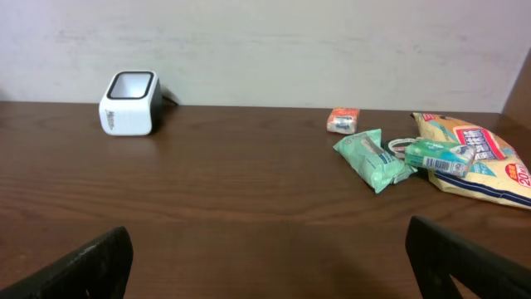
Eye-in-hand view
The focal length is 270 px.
<question>Would nudging the camera leftward bring the green packet at pixel (374,158) closer to the middle of the view?</question>
<answer>No</answer>
<question>If this photo were printed on thin paper and viewed through the back against a light, would the orange packet at pixel (343,120) appear to the right or left of the teal pack?</question>
<answer>Right</answer>
<question>A curtain drawn across the picture starting from the right side would cover which first, the orange packet at pixel (343,120) or the teal pack?</question>
<answer>The teal pack</answer>
<question>Poking the green packet at pixel (374,158) so it drifts toward the scanner: right or left side, as the camera sees it?</question>
<answer>Right</answer>
